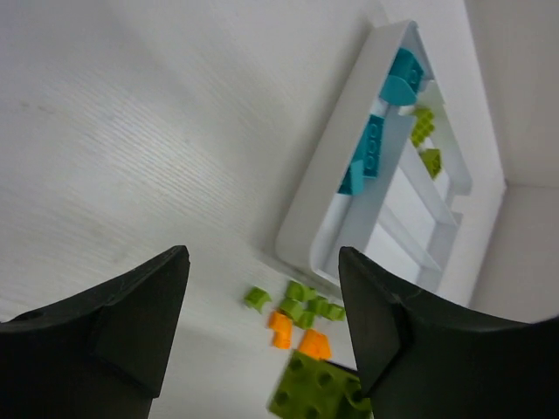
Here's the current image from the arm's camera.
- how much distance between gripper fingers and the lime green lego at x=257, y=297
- I'd put it at 150 millimetres.
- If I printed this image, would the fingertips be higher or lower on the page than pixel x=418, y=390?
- In the image, the fingertips appear higher than pixel x=418, y=390.
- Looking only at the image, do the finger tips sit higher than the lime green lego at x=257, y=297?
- Yes.
